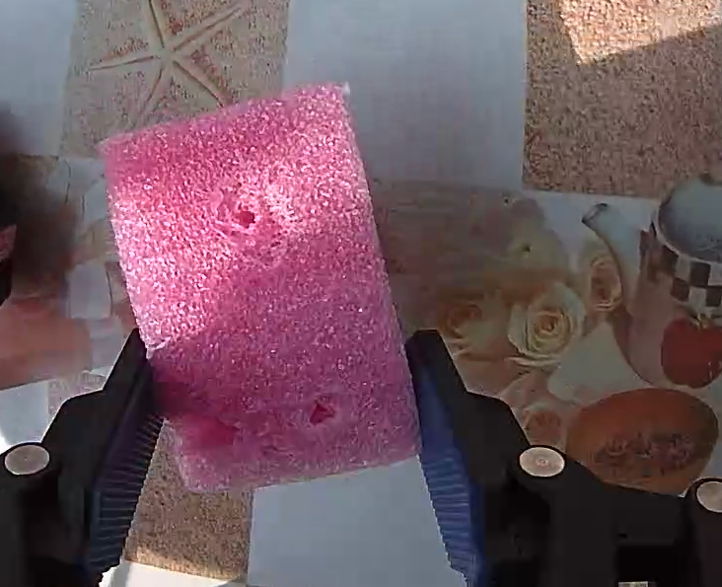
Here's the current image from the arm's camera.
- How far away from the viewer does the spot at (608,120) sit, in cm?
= 15.5
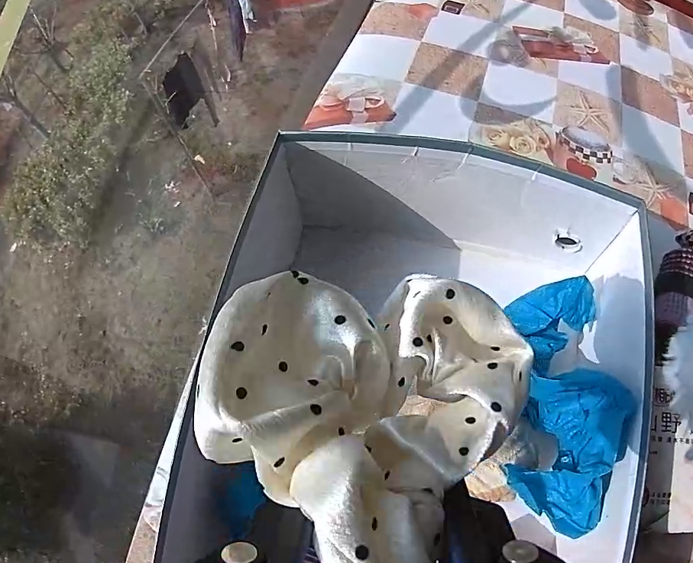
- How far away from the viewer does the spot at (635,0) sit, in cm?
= 42.6
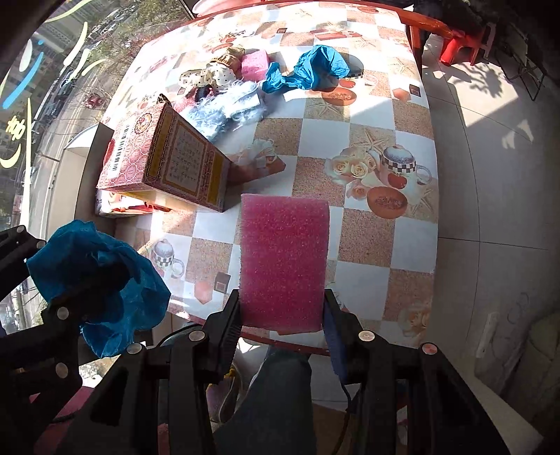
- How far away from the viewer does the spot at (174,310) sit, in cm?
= 28.5
